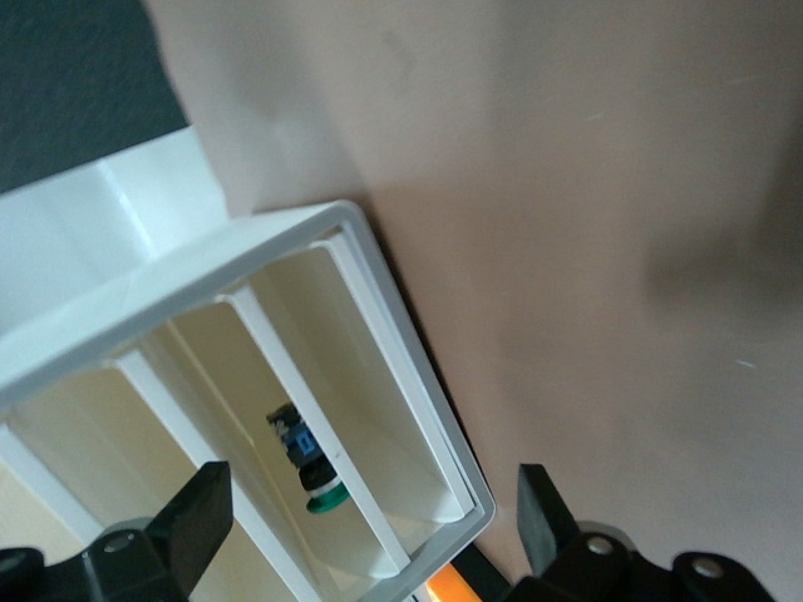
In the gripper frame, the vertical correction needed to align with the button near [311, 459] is 2.4 inches down.
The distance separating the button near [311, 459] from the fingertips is 7.6 inches.
